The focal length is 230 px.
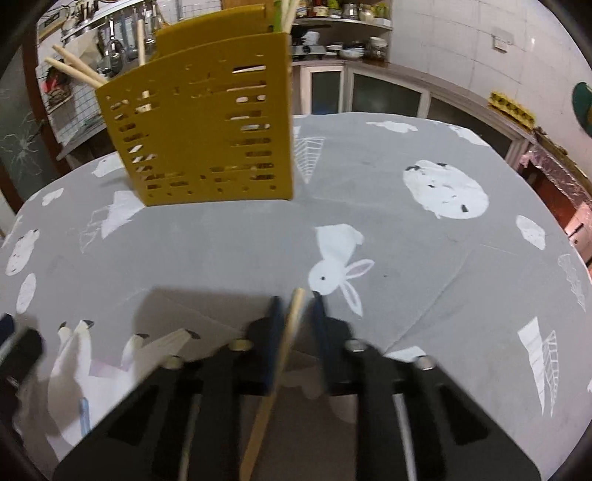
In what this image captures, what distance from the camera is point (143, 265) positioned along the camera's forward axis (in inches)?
5.67

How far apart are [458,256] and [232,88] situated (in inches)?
7.74

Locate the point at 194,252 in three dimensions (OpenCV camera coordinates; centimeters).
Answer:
(-7.3, 0.7, 15.1)

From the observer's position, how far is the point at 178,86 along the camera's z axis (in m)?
0.11

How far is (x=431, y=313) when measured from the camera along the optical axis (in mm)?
117

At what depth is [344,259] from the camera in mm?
144

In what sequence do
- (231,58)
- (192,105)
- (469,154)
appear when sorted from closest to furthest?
(231,58)
(192,105)
(469,154)

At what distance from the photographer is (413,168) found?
209mm

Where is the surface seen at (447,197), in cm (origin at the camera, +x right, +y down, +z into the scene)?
(14.7, -4.4, 18.3)

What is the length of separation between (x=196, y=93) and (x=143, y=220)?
0.12 m

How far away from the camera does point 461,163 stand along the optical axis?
0.23 m

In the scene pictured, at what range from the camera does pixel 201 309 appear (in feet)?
0.41

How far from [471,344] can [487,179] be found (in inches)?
9.13

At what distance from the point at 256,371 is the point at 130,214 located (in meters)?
0.20

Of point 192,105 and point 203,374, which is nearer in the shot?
point 203,374

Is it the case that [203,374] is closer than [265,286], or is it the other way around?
[203,374]

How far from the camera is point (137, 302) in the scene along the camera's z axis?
12.5 centimetres

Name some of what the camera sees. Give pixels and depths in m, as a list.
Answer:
- grey patterned tablecloth [407, 259]: 0.143 m
- yellow slotted utensil holder [207, 126]: 0.134 m
- wooden chopstick [285, 355]: 0.108 m
